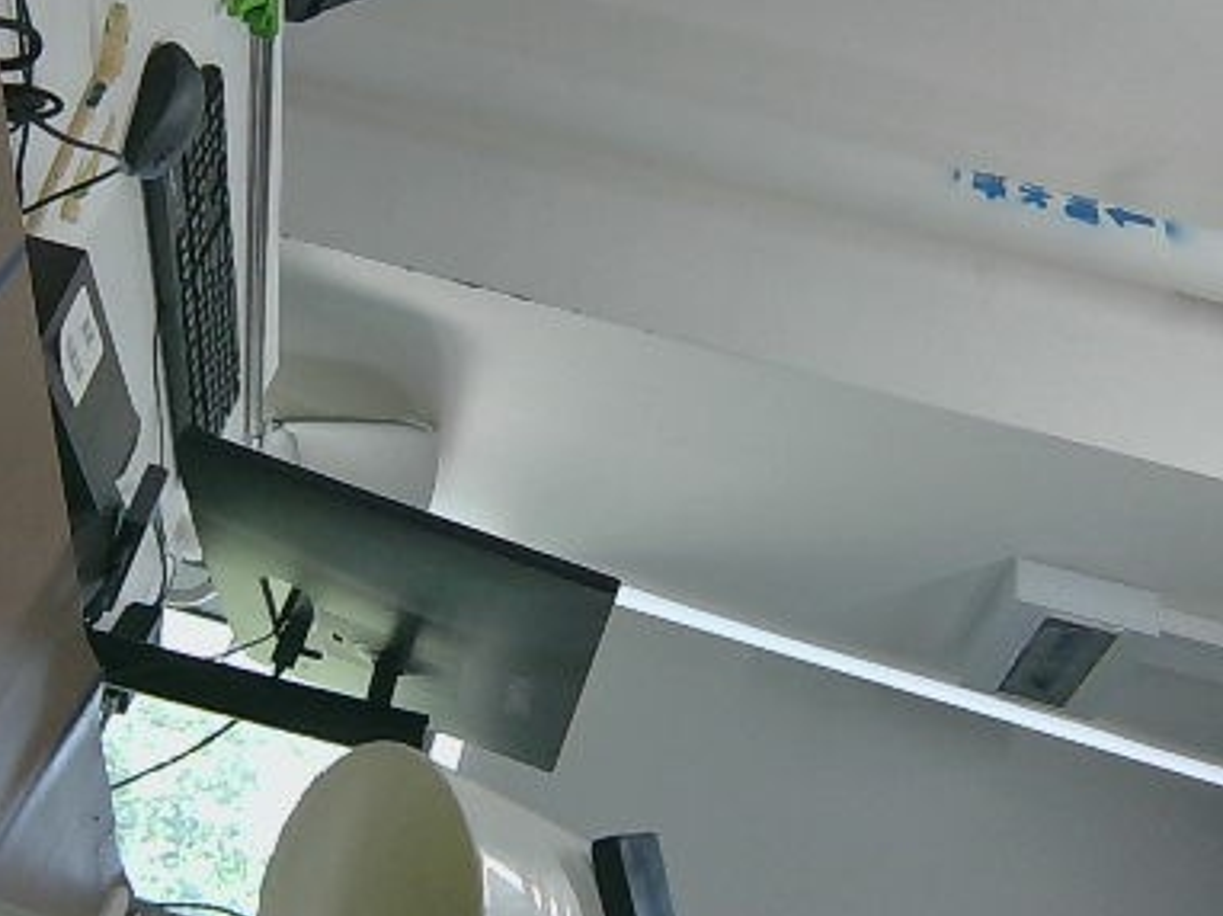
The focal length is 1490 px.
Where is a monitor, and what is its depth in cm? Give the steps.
Pixel: (440, 619)
Edge pixels: (201, 539), (584, 675)
Span in the image = √((584 - 201)² + (675 - 539)²) = 406 px
Real span ≈ 30.9 cm
Depth = focal length × real span / span in the image = 1490 × 30.9 / 406 = 113.4 cm
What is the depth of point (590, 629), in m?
1.044
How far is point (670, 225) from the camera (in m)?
2.526
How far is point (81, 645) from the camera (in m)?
1.022
